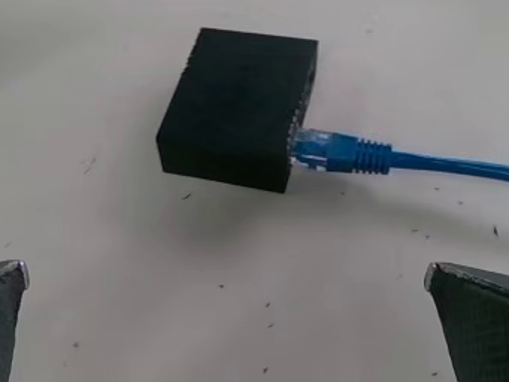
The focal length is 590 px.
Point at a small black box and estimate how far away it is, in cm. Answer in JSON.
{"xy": [232, 121], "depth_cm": 19.0}
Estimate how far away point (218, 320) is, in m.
0.18
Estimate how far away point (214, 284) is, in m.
0.18
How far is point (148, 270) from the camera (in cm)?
18.8
